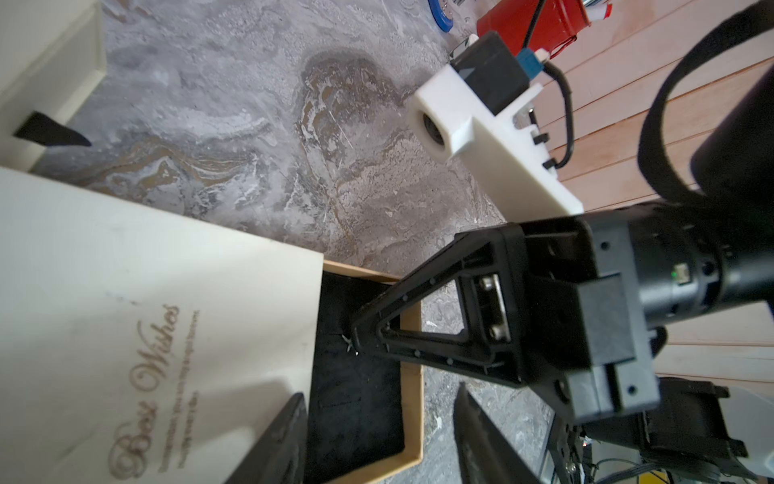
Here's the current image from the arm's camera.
quick check: the earring @ (347, 341) left or right of the tool tip
Left.
how far r the fingers from the jewelry box @ (168, 260)
8.0 cm.
Suppose you drive the end effector forward by 2.7 cm. Would you still come up short of the earring @ (347, 341)? True or false?
True.
